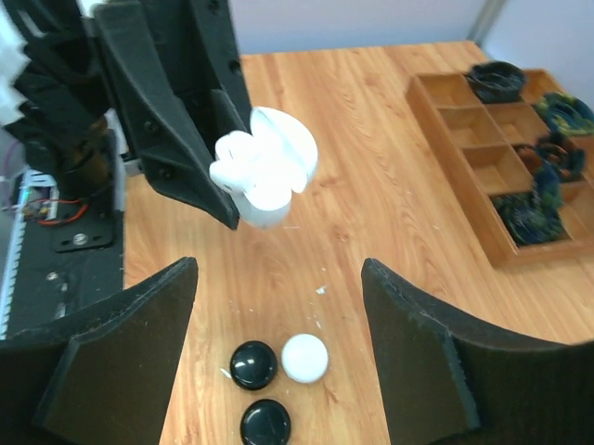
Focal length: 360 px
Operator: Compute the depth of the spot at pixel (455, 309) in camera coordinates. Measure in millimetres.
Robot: Looks like 94 millimetres.
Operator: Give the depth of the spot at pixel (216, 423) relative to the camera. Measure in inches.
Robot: Maybe 13.8 inches.
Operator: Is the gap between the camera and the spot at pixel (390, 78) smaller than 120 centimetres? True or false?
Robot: true
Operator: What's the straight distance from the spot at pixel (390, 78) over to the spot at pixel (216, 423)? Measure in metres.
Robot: Best guess: 0.621 metres.
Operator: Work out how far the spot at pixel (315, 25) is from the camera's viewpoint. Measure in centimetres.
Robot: It's roughly 69.1 centimetres from the lens.
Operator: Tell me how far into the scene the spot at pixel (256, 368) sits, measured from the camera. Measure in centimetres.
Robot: Roughly 36.3 centimetres from the viewpoint.
